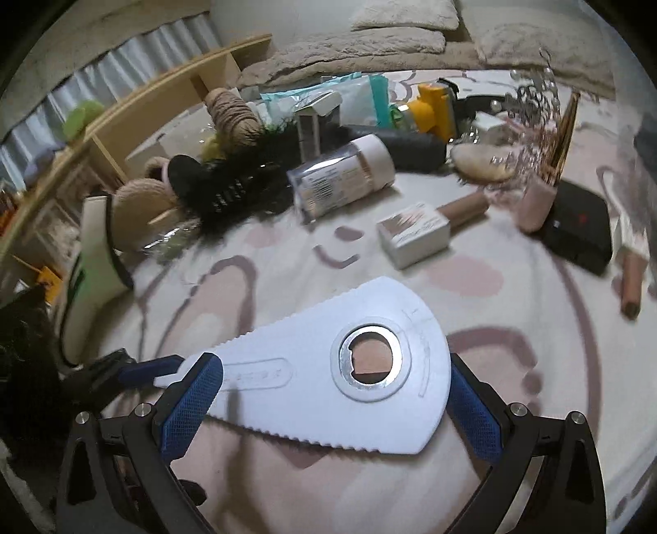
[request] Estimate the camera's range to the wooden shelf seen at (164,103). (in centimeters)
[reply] 73.2 cm
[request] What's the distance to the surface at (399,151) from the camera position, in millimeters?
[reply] 202 mm
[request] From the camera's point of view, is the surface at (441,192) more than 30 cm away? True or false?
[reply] false
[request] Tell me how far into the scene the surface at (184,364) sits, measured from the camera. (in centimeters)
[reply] 15.1 cm
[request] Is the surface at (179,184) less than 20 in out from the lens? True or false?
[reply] true
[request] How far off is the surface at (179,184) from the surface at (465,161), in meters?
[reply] 0.325 m
